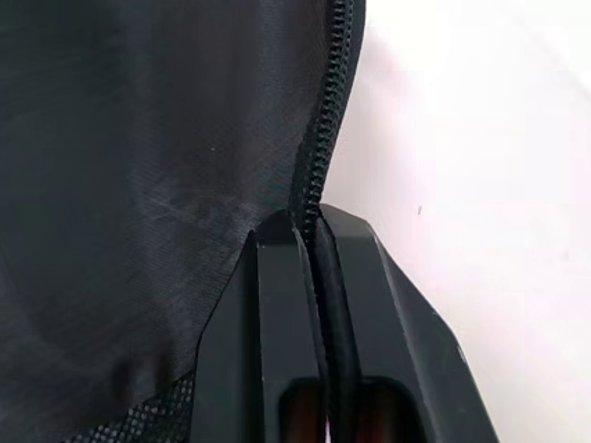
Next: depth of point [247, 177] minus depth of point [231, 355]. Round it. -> Approx. 4 centimeters.
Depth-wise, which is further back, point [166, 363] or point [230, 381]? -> Point [166, 363].
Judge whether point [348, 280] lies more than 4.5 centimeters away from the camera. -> Yes.
